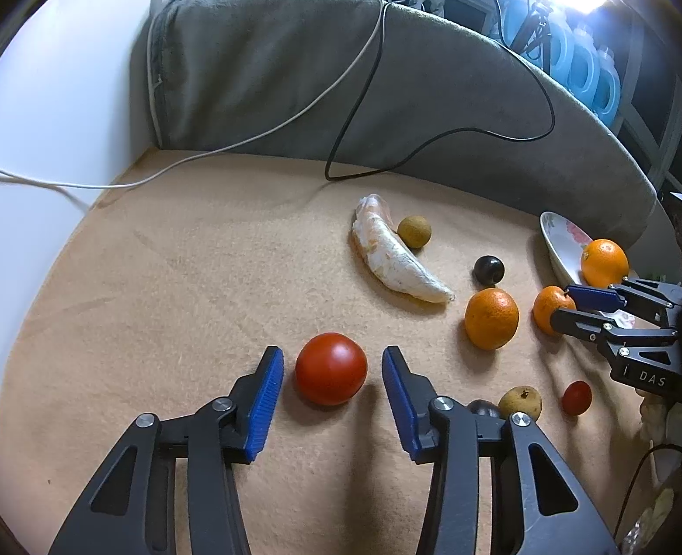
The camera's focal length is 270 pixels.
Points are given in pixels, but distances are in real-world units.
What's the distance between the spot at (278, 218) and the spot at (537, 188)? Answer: 32 centimeters
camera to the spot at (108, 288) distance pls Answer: 12 centimeters
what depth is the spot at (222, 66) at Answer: 18 centimeters
